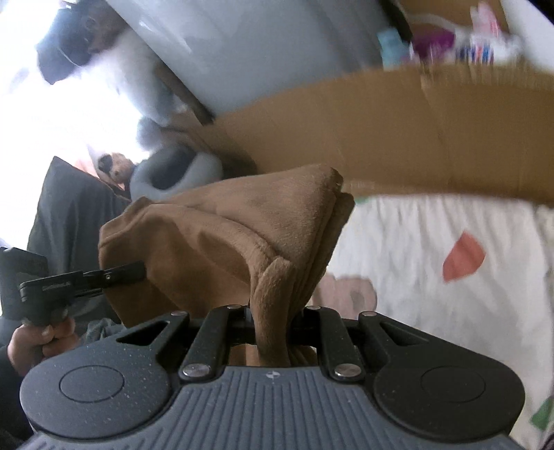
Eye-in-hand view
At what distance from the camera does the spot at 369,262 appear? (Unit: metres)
0.358 m.
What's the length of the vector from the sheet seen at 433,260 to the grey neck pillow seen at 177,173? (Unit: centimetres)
67.5 cm.
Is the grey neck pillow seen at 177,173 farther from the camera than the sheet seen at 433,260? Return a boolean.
True
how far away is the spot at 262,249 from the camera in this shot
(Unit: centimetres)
9.7 cm.
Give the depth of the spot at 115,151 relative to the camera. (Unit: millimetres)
714 mm.
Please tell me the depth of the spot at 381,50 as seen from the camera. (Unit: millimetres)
311 mm.
